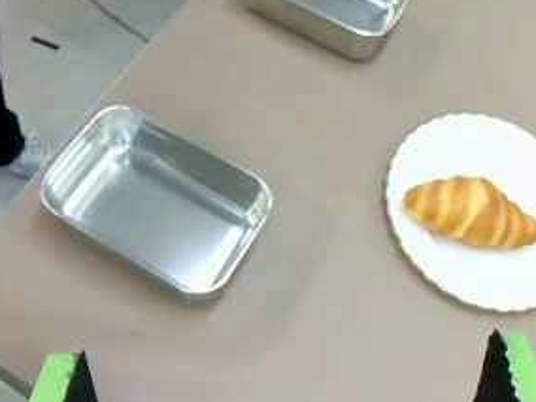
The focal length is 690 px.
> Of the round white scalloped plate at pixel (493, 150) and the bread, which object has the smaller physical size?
bread
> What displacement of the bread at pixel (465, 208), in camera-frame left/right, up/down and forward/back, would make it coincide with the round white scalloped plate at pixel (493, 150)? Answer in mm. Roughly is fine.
right by 59, up by 59, forward by 74
